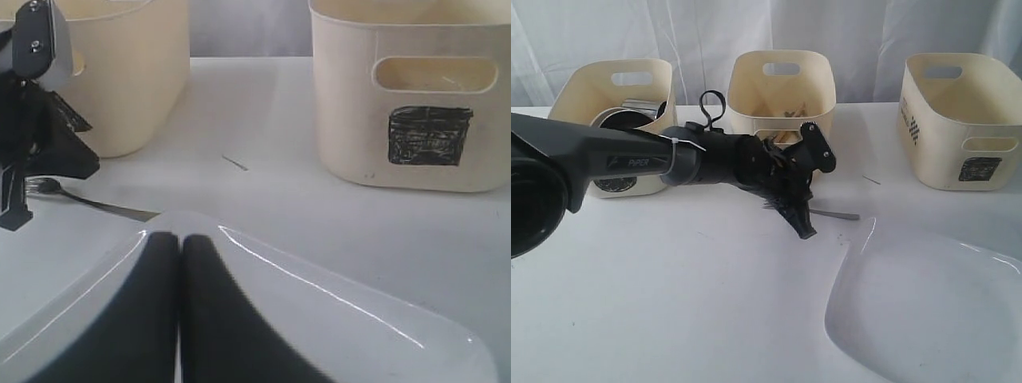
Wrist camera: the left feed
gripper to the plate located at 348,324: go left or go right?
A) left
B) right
B
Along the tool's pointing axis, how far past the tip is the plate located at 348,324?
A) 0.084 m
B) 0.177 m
B
